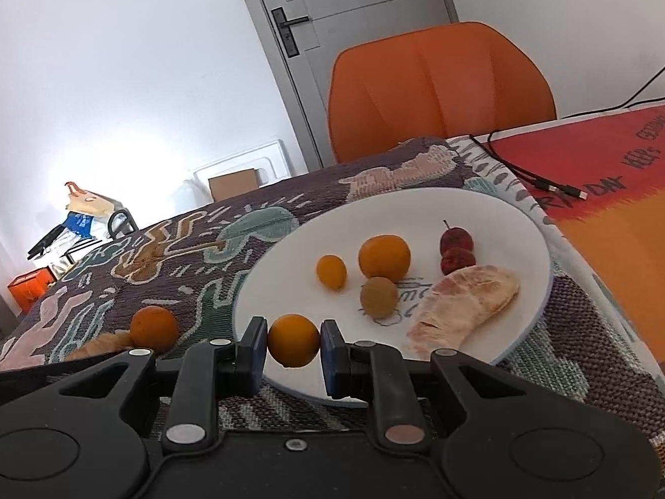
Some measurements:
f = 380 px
Scanning the image from left to right, is the peeled segment passed before the small orange fruit seen at x=294, y=339? no
To line the peeled segment up horizontally with the smaller orange fruit seen at x=331, y=272 in the image, which way should it slide, right or left? left
